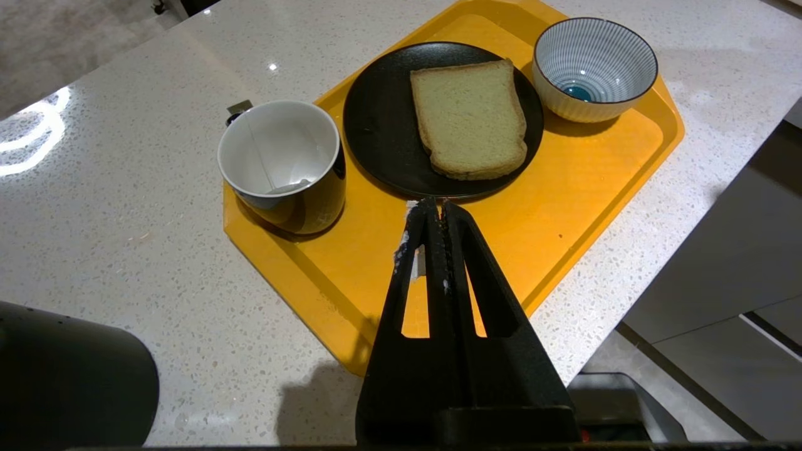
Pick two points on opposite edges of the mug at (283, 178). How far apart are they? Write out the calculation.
Physical size ≈ 10.9 cm
Endpoints: (271, 101), (293, 234)
Size in pixels = √((293 - 271)² + (234 - 101)²) = 135 px
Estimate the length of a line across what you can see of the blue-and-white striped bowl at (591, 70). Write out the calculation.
Physical size ≈ 11.9 cm
Endpoints: (531, 70), (658, 70)
Size in pixels = 658 - 531 = 127 px
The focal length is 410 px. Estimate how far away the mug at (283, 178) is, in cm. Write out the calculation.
Distance from the camera = focal length · physical size / size in pixels = 410 · 10.9 / 135 = 33.1 cm
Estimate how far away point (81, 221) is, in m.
0.391
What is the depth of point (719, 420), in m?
1.034
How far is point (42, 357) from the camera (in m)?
0.222
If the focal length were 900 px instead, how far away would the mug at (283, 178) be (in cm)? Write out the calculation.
Distance from the camera = focal length · physical size / size in pixels = 900 · 10.9 / 135 = 72.7 cm
